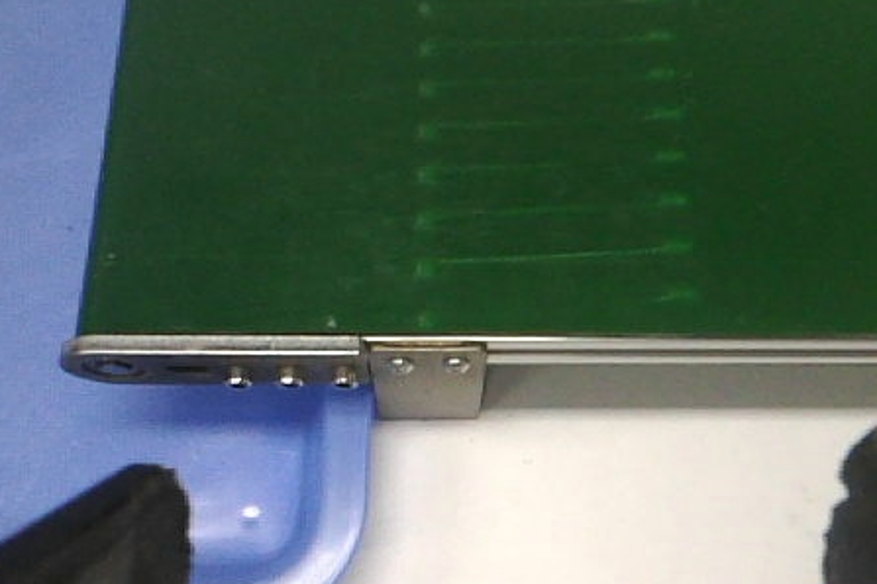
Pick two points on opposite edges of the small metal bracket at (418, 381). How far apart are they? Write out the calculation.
True span ~ 3.3 cm
Edges: (373, 381), (483, 381)
Apparent span = 483 - 373 = 110 px
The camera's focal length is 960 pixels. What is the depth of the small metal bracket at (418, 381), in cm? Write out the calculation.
Distance from the camera = focal length * true span / apparent span = 960 * 3.3 / 110 = 28.8 cm
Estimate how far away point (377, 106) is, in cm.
29.3
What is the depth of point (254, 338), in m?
0.262
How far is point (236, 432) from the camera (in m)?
0.319
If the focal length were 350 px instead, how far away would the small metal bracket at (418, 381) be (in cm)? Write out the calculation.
Distance from the camera = focal length * true span / apparent span = 350 * 3.3 / 110 = 10.5 cm
